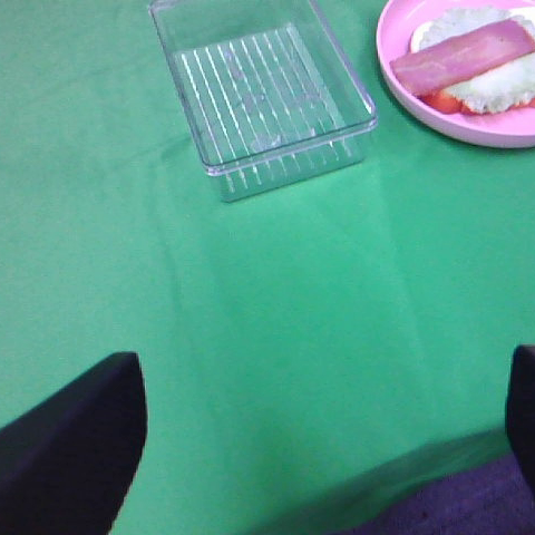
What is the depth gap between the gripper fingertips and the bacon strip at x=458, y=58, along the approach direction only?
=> 380mm
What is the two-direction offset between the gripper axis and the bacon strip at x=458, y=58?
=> 117mm to the right, 53mm up
